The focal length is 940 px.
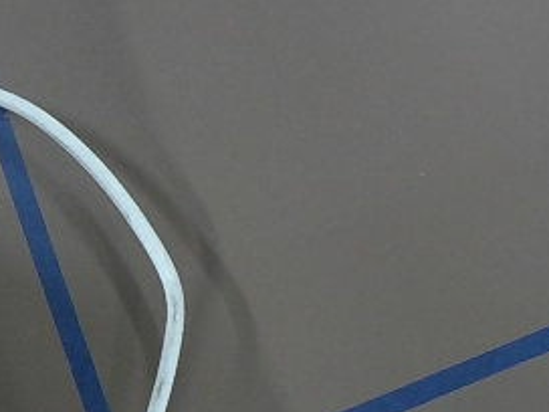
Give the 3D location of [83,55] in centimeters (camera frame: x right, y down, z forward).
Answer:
(-8.8, -7.0, 44.4)

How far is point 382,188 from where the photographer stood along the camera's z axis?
1.378ft

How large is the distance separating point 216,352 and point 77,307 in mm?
65

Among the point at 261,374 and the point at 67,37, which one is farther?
the point at 67,37

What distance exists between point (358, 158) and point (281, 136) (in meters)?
0.04

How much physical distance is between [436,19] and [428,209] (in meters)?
0.09

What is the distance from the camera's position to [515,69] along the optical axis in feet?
1.39

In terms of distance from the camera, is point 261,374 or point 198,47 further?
point 198,47

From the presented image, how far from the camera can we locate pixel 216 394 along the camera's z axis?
16.19 inches

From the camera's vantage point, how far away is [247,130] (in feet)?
1.41

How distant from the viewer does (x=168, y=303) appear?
0.39 metres

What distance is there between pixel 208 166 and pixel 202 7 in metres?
0.08

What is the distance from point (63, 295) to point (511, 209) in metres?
0.20

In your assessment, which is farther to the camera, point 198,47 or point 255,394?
point 198,47

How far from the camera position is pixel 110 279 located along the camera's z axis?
425mm

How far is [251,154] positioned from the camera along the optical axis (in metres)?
0.43

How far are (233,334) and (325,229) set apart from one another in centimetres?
6.2

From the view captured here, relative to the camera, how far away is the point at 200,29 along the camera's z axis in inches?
17.38

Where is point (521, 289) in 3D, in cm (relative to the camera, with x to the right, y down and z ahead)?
(10.9, 3.7, 40.6)

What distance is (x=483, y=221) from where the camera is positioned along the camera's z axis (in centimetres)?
41.3

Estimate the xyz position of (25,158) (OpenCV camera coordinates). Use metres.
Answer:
(-0.113, -0.022, 0.438)
